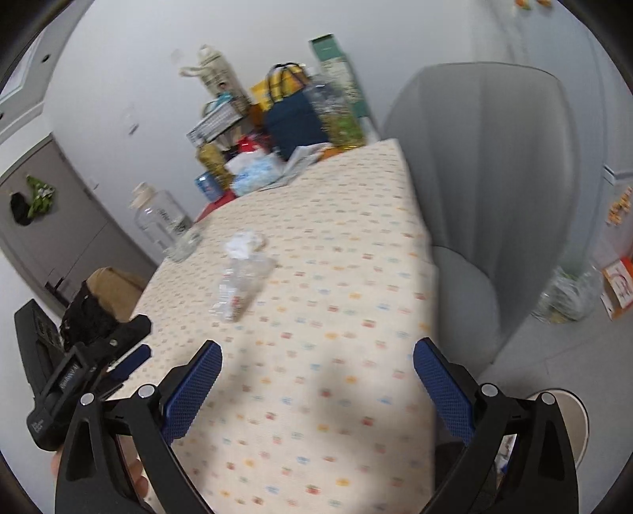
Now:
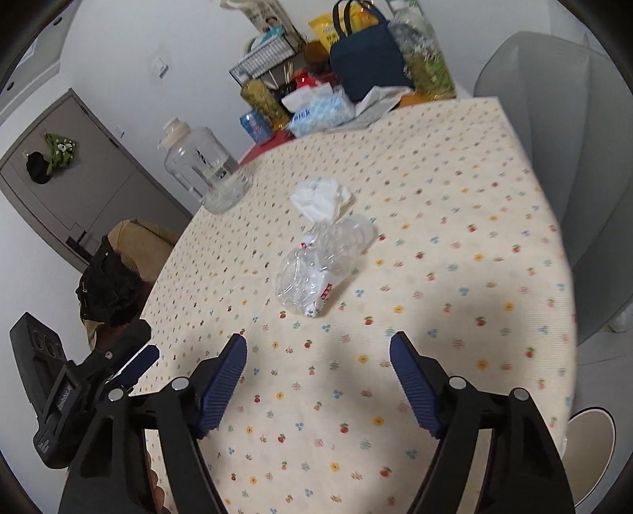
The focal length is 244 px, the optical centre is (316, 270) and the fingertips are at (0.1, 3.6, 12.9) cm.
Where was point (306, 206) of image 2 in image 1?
[234, 250]
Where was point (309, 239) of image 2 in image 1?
[229, 271]
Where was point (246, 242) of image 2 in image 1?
[197, 281]
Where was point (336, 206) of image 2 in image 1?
[250, 248]
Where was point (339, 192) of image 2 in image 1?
[254, 238]
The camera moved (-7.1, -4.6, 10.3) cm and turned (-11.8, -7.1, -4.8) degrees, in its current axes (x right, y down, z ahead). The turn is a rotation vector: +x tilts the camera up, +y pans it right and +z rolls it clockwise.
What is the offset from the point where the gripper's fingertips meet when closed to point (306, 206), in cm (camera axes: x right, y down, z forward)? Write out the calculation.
Match in image 1: (234, 250)
Lens distortion: too large to triangulate
Depth by eye ≈ 29.5 cm
Right of the camera ≈ -1.2 cm
Down from the camera ≈ -8.0 cm
Offset = (right, down, depth) − fingertips = (-1.2, -8.0, 29.5) − (0.1, 3.6, 12.9) = (-1.3, -11.6, 16.6) cm
Between the fingers? no
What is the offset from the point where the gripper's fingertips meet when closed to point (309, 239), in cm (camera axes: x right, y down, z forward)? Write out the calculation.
Match in image 1: (229, 271)
Lens distortion: too large to triangulate
Depth by eye ≈ 23.2 cm
Right of the camera = (x − centre x) × depth / focal length = (309 − 316) × 23.2 / 244 = -0.7 cm
Down from the camera = (y − centre y) × depth / focal length = (239 − 270) × 23.2 / 244 = -2.9 cm
Offset = (right, down, depth) − fingertips = (-0.7, -2.9, 23.2) − (0.1, 3.6, 12.9) = (-0.8, -6.5, 10.3) cm
Between the fingers? no
